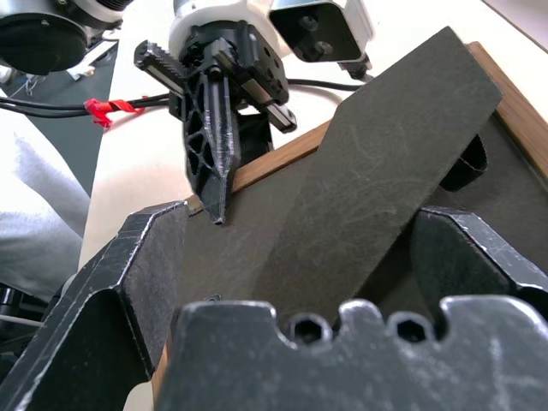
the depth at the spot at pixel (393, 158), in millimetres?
Maybe 111 millimetres.
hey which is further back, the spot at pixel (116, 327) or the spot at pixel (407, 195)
The spot at pixel (407, 195), I'd say.
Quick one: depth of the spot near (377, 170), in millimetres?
Somewhere near 114 millimetres.
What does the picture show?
A wrist camera view shows dark gripper jaws in front of a dark, wood-edged tray with a flat dark panel tilted over it, while another robot arm's gripper reaches in from the far side of a pale table.
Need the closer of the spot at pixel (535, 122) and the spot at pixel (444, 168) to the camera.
Should be the spot at pixel (444, 168).
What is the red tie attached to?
The red tie is around the black cables.
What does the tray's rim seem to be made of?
The rim looks like it is made of wood.
